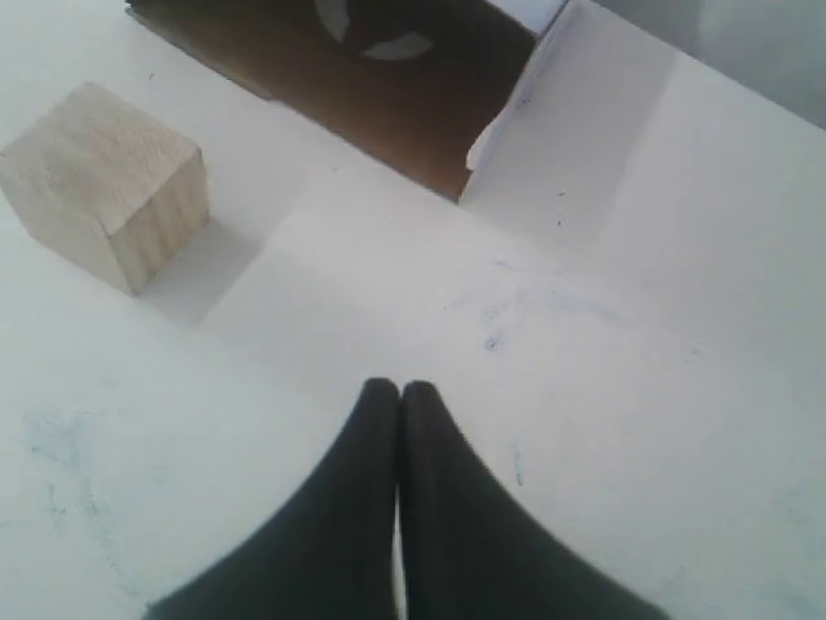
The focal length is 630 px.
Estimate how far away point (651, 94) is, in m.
0.48
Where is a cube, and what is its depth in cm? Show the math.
Pixel: (101, 181)
Edge pixels: (62, 255), (146, 115)
Apparent span = √((146 − 62)² + (255 − 115)²) = 163 px
Actual span ≈ 7.9 cm
Distance from the camera = focal length × actual span / apparent span = 630 × 7.9 / 163 = 30.5 cm
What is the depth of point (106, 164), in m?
0.28
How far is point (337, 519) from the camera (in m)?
0.08
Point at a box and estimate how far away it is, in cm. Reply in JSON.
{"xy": [319, 57], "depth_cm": 42.3}
